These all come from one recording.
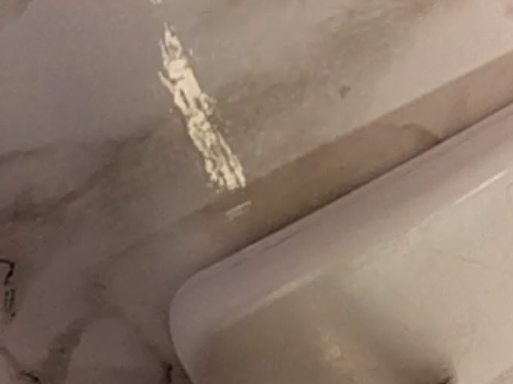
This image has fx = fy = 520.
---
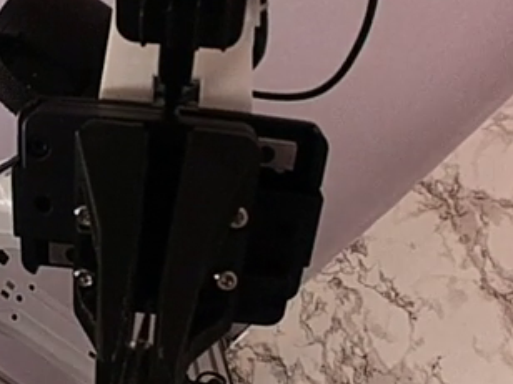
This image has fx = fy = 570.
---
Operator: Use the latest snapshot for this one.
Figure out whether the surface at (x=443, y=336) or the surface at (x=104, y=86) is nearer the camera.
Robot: Between the surface at (x=443, y=336) and the surface at (x=104, y=86), the nearer to the camera turns out to be the surface at (x=104, y=86).
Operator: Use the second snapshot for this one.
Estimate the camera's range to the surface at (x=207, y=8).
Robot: The camera is separated from the surface at (x=207, y=8) by 15.1 centimetres.
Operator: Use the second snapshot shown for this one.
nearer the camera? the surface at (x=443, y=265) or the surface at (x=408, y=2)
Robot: Of the surface at (x=443, y=265) and the surface at (x=408, y=2), the one in front from the camera's view is the surface at (x=443, y=265).
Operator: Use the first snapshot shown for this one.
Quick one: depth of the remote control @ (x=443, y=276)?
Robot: The distance from the camera to the remote control @ (x=443, y=276) is 8.7 centimetres.
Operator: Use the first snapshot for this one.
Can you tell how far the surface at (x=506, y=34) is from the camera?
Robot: The range from the camera to the surface at (x=506, y=34) is 9.9 centimetres.
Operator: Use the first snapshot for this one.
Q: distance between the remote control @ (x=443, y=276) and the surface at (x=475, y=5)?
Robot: As the crow flies, the remote control @ (x=443, y=276) to the surface at (x=475, y=5) is 5.6 centimetres.
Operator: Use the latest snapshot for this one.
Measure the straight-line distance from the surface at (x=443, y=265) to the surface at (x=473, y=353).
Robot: As the crow flies, the surface at (x=443, y=265) to the surface at (x=473, y=353) is 12.7 centimetres.
